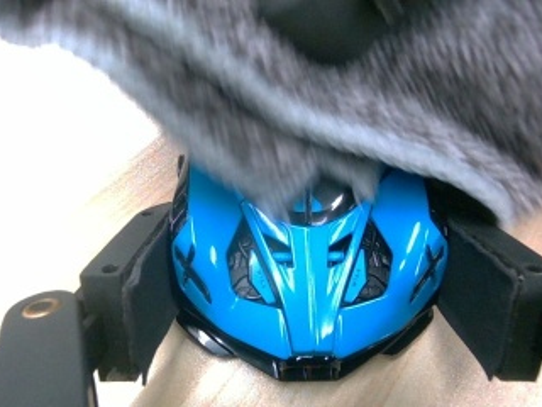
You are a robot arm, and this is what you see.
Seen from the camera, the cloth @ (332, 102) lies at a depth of 7 cm.
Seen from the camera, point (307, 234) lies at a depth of 8 cm.
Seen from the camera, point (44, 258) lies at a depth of 11 cm.
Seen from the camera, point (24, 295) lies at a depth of 10 cm.
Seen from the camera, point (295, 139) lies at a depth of 7 cm.
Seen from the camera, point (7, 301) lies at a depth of 10 cm.
